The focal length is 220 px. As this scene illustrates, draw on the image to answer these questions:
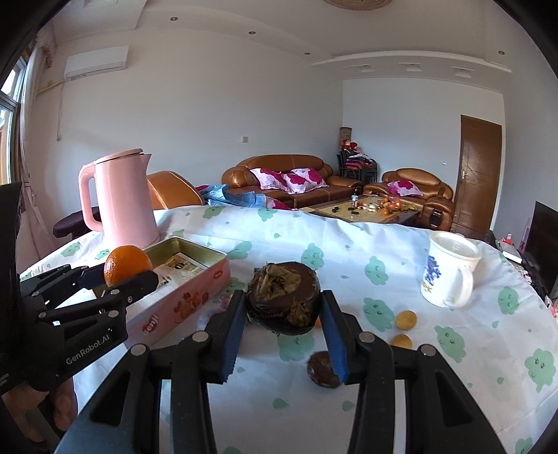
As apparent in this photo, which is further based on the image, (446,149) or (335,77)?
(335,77)

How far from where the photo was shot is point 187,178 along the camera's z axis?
242.9 cm

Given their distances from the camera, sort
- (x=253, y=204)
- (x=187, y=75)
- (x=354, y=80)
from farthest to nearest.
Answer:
(x=354, y=80) > (x=187, y=75) > (x=253, y=204)

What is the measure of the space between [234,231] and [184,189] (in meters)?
1.083

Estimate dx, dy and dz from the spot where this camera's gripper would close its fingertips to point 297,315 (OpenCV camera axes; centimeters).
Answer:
(0.7, 0.1, -2.7)

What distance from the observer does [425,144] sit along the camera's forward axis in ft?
10.041

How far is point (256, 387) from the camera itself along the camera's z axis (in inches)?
6.67

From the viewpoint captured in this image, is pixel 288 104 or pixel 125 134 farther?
pixel 288 104

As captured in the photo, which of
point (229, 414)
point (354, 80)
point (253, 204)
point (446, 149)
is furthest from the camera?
point (354, 80)

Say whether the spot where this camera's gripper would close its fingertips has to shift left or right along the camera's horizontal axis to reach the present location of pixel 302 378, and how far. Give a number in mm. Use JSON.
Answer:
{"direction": "right", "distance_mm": 20}

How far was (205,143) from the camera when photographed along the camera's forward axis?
2443 millimetres

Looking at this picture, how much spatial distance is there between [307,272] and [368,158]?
14.650ft

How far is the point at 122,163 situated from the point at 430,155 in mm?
4382

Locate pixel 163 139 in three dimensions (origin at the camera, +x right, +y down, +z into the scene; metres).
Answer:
(-1.407, -1.200, 2.047)

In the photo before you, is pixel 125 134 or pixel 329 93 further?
pixel 329 93

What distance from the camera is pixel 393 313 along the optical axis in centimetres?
26.0

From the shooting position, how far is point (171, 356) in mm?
66

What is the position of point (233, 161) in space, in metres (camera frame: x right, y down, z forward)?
(-0.678, -1.103, 2.799)

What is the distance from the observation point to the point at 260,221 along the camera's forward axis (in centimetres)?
45.7

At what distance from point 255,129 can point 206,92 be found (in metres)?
0.955

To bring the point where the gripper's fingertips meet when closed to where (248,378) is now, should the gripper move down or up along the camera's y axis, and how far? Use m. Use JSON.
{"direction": "down", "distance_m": 0.100}

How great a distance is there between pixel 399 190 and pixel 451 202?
39.05 inches

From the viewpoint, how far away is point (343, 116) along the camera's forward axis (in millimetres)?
4060

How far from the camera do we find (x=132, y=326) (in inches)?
6.96

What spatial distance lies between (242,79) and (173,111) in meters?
1.146

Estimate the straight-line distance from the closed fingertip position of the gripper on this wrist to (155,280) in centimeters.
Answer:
11.0

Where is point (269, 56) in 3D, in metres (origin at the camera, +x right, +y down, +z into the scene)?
(-0.203, -2.969, 2.498)
